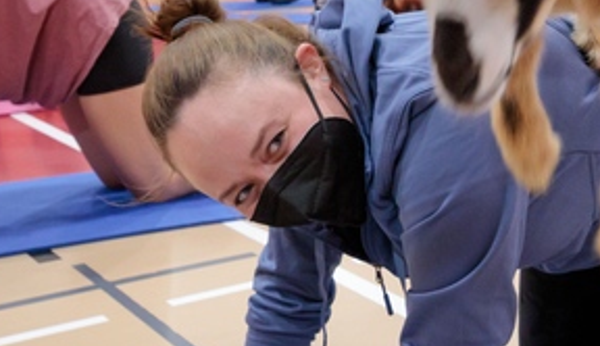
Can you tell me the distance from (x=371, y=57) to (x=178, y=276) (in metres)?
1.88

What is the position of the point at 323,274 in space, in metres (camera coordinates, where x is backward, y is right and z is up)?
(-1.70, 0.04, -0.16)

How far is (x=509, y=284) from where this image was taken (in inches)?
51.6

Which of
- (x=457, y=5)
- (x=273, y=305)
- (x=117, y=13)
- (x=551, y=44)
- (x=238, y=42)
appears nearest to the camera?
(x=457, y=5)

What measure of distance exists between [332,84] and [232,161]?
181 millimetres

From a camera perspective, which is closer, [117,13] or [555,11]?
[555,11]

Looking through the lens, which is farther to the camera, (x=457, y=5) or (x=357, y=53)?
(x=357, y=53)

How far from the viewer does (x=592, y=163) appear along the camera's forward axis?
133cm

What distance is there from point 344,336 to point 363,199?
4.51ft

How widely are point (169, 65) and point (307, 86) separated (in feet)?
0.59

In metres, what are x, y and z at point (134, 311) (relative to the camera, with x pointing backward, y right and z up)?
(-2.93, -0.44, -0.37)

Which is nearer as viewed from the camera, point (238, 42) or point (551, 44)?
point (551, 44)

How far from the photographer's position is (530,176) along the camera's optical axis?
2.53ft

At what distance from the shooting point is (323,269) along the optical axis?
66.8 inches

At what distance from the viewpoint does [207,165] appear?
4.41ft

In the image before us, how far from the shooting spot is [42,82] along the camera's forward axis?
358 cm

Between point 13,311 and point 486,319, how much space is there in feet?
6.44

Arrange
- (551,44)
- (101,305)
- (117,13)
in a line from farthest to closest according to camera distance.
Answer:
(117,13) > (101,305) > (551,44)

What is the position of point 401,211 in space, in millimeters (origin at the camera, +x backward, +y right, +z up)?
(-1310, 127, -49)

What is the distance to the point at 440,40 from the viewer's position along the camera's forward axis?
1.95 feet

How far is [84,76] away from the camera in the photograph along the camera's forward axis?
357 centimetres

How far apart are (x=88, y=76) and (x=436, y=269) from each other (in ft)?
8.21

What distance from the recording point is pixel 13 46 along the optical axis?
3453mm
